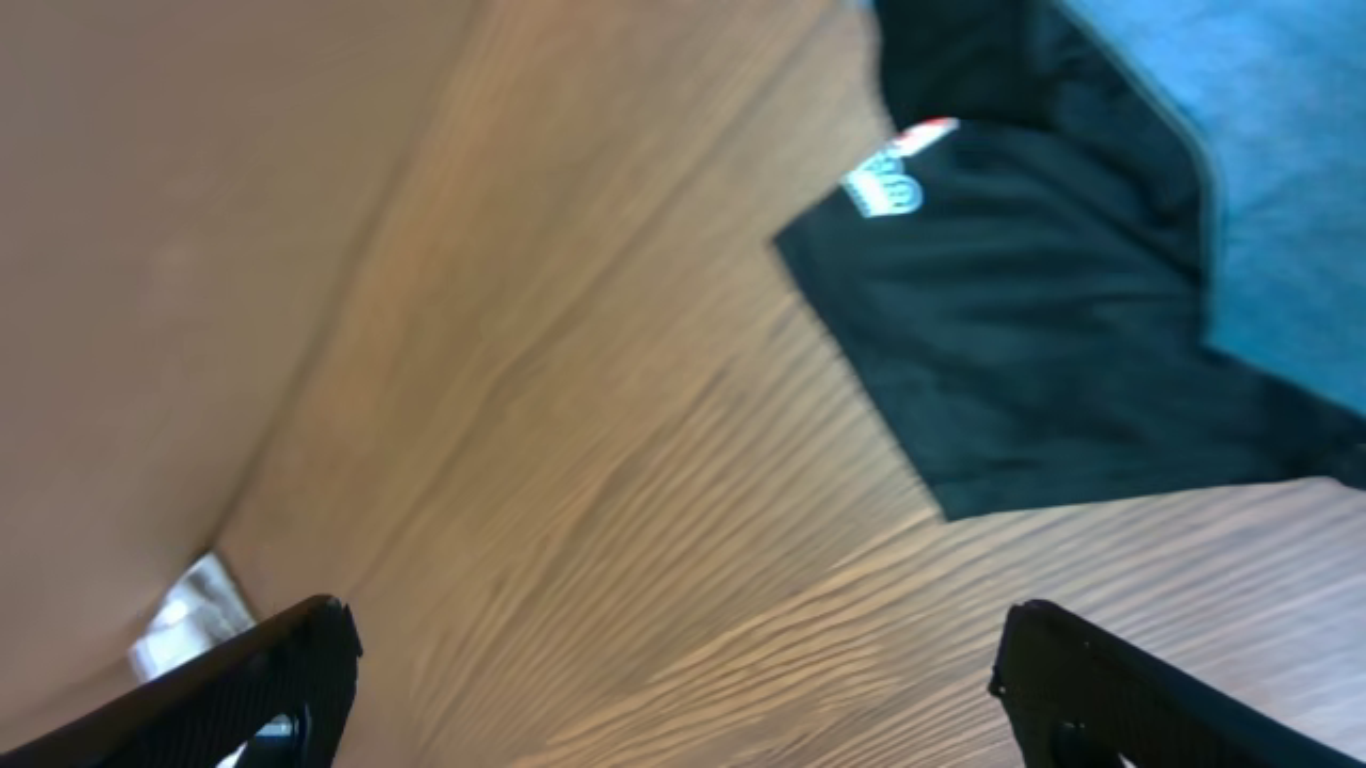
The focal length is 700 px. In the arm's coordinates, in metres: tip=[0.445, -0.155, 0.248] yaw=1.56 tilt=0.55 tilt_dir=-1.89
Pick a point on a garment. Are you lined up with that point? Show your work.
Garment: at (1004, 286)
Spot straight below the gripper: (967, 335)
Gap right in the picture ≈ 0.013 m
Gap up in the picture ≈ 0.022 m
Picture right, in the arm's axes = (cos(yaw), sin(yaw)) = (cos(1.56), sin(1.56)) = (0.011, 1.000)
Picture up, in the arm's axes = (-sin(yaw), cos(yaw)) = (-1.000, 0.011)
Move = gap right * picture right + gap up * picture up = 0.013 * (0.011, 1.000) + 0.022 * (-1.000, 0.011) = (-0.022, 0.013) m
Goal = tip + move = (0.445, -0.155) + (-0.022, 0.013) = (0.423, -0.142) m
Length of the move = sqrt((-0.022)^2 + 0.013^2) = 0.026 m
Lined up (within 0.02 m)? 0.026 >= 0.02, so no
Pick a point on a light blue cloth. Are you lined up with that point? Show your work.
Light blue cloth: at (1249, 67)
Spot straight below the gripper: (967, 335)
Gap right in the picture ≈ 0.075 m
Gap up in the picture ≈ 0.096 m
Picture right, in the arm's axes = (cos(yaw), sin(yaw)) = (cos(1.56), sin(1.56)) = (0.011, 1.000)
Picture up, in the arm's axes = (-sin(yaw), cos(yaw)) = (-1.000, 0.011)
Move = gap right * picture right + gap up * picture up = 0.075 * (0.011, 1.000) + 0.096 * (-1.000, 0.011) = (-0.095, 0.076) m
Goal = tip + move = (0.445, -0.155) + (-0.095, 0.076) = (0.350, -0.079) m
Length of the move = sqrt((-0.095)^2 + 0.076^2) = 0.122 m
Lined up (within 0.02 m)? 0.122 >= 0.02, so no
